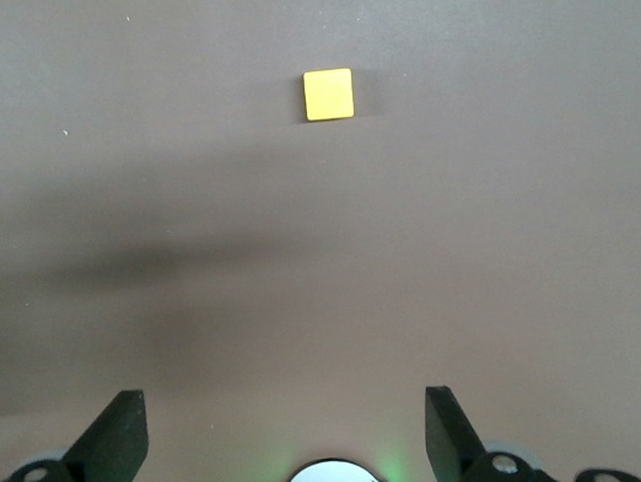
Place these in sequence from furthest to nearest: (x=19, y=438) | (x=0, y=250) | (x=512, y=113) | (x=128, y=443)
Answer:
(x=19, y=438) → (x=0, y=250) → (x=512, y=113) → (x=128, y=443)

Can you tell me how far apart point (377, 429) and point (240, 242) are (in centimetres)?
33.7

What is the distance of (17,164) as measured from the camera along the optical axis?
558 millimetres

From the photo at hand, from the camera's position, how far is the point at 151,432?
68.6 centimetres

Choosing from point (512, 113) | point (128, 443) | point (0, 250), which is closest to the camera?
point (128, 443)

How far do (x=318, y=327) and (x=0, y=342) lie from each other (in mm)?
428

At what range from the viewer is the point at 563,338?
0.645 m

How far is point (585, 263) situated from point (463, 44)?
0.318 m

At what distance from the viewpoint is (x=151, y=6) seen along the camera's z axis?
1.650 ft

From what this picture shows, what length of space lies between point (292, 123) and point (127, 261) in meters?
0.273

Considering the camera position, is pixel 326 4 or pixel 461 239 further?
pixel 461 239

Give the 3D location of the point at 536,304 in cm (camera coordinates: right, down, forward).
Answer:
(28.3, 8.3, 62.7)

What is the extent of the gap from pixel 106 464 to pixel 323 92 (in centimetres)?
43.5

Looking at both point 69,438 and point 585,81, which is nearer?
point 585,81

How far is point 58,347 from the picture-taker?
0.639 m

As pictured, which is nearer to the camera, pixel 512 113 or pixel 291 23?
pixel 291 23

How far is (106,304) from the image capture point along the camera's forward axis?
619 millimetres

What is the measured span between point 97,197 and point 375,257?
1.145 feet

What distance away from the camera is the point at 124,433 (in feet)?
0.440

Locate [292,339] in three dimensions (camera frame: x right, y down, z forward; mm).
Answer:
(-37, 131, 640)

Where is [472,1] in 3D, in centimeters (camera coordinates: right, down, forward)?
(16.5, -26.0, 50.5)

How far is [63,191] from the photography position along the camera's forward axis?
56.9cm

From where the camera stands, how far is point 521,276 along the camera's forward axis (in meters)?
0.613
